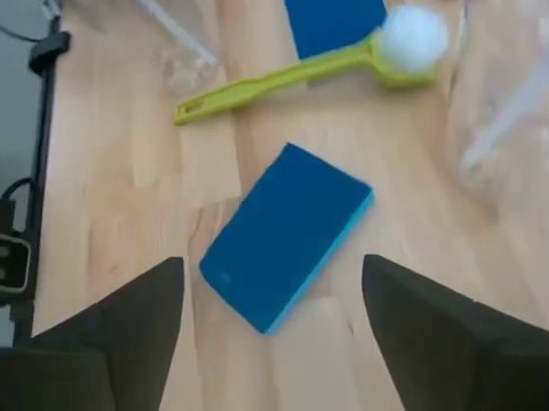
Input: Can you tell me whether the point at (421, 359) or the point at (193, 195) is closer to the camera?
Output: The point at (421, 359)
Input: How far away from the viewer does the point at (47, 224) sit, in centimeters? A rough figure will do.
Output: 31 cm
Input: Can you tell how far the point at (209, 135) is from the camera, in centimeters? A rough figure will do.
Output: 28 cm
Input: From where the camera sits, does the point at (224, 106) lie nearer than the point at (48, 117)? Answer yes or no.
Output: Yes
